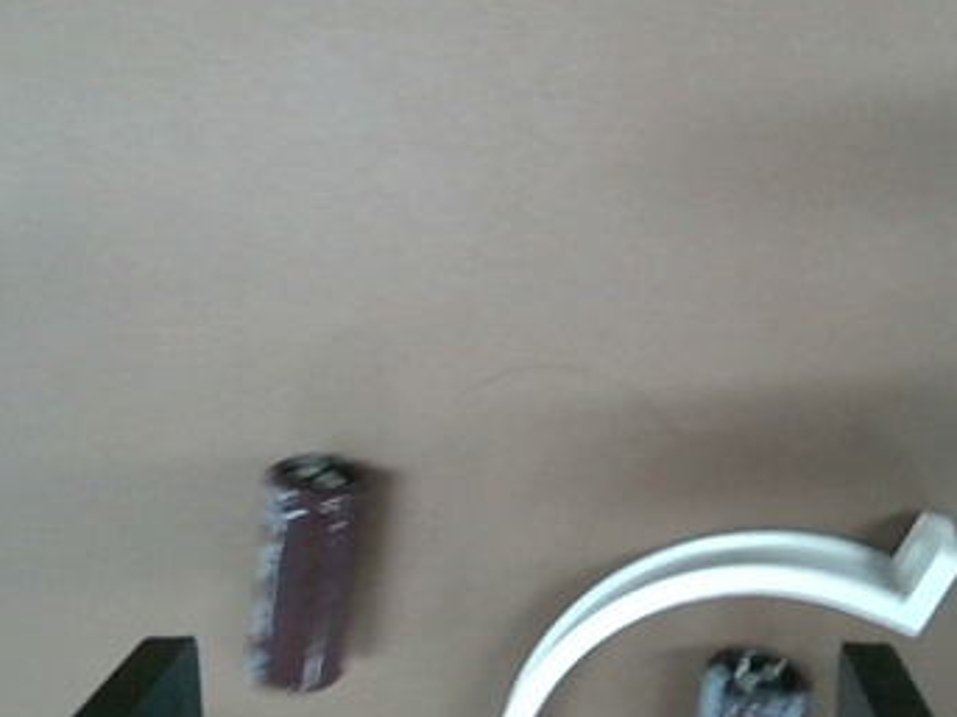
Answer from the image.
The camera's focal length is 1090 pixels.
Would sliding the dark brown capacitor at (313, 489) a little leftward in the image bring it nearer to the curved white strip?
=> no
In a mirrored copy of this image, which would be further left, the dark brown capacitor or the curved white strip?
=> the curved white strip
